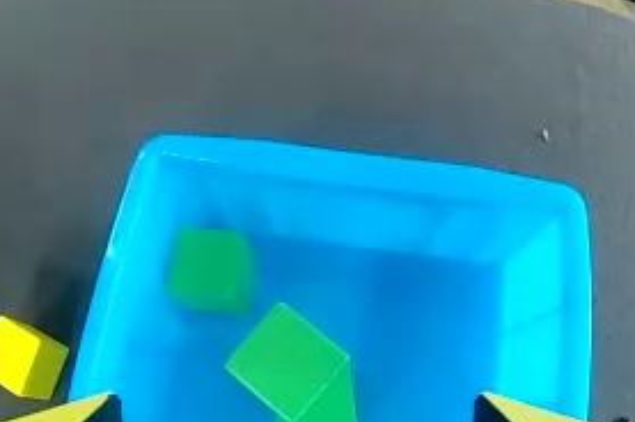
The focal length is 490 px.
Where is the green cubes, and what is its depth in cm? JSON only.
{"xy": [285, 361], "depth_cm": 14.9}
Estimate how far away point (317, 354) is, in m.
0.149
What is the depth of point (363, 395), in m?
0.201
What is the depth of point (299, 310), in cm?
21.5
